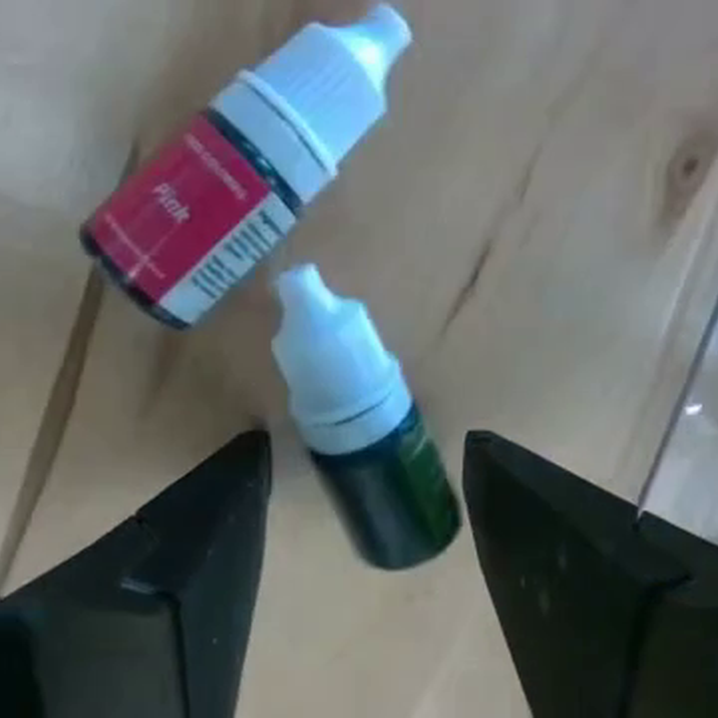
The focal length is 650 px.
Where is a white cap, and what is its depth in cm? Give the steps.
Position in the image: (340, 367)
Endpoints: (287, 271), (371, 441)
Size in pixels = √((371 − 287)² + (441 − 271)²) = 190 px
Physical size ≈ 2.7 cm
Depth = focal length × physical size ÷ size in pixels = 650 × 2.7 ÷ 190 = 9.2 cm
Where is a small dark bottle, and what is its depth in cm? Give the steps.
Position in the image: (352, 407)
Endpoints: (304, 440), (407, 392)
Size in pixels = √((407 − 304)² + (440 − 392)²) = 114 px
Physical size ≈ 1.7 cm
Depth = focal length × physical size ÷ size in pixels = 650 × 1.7 ÷ 114 = 9.7 cm
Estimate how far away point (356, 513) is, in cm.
10.0
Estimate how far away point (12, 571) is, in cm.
10.3
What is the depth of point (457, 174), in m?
0.096
